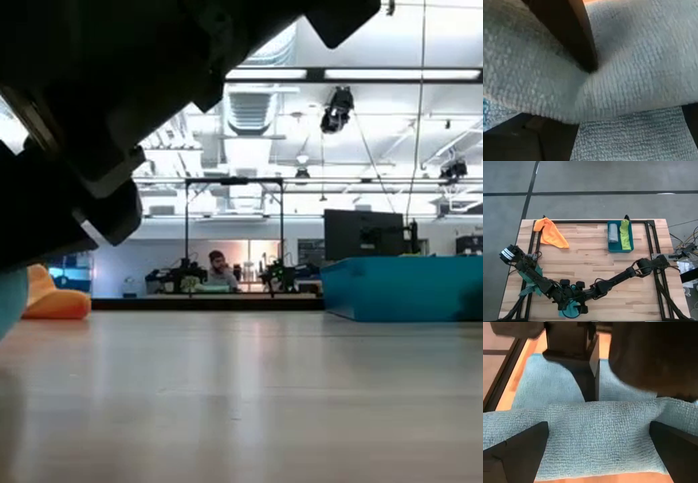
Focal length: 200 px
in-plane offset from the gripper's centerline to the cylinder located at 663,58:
right 0.4 in, up 1.0 in
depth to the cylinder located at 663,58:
3.3 in
